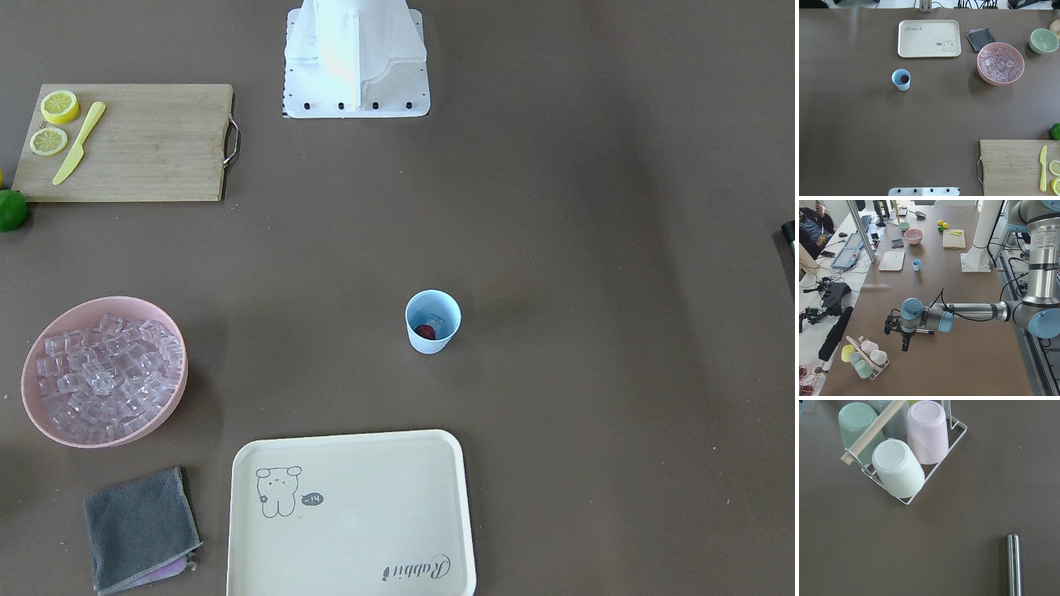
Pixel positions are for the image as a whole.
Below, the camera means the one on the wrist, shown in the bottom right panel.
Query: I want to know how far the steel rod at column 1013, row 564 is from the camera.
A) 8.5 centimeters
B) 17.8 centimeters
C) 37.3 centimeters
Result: C
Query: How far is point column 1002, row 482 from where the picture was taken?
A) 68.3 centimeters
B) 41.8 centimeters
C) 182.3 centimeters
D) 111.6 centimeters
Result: B
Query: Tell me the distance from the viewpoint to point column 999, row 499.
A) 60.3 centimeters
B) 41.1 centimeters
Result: B
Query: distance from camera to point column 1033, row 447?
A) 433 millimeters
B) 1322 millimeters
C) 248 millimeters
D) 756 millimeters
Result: A
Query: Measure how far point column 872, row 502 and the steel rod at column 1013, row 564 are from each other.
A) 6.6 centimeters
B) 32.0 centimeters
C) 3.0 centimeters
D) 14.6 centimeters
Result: B
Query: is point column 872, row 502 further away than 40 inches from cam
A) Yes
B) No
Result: B
